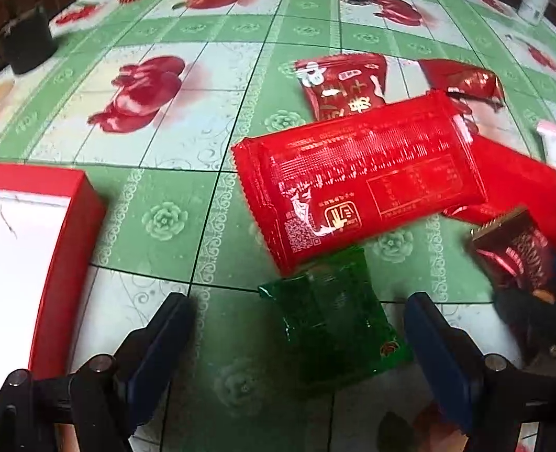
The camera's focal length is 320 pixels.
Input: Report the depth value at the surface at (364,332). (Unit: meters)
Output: approx. 0.110 meters
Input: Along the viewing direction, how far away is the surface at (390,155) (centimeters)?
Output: approx. 12.7 centimeters
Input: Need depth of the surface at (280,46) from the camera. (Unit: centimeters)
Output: approx. 22.1 centimeters
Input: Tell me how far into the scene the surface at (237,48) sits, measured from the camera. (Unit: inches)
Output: approx. 8.6 inches
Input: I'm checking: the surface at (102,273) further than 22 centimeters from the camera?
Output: no
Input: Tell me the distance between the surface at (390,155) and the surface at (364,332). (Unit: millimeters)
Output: approx. 72 millimeters
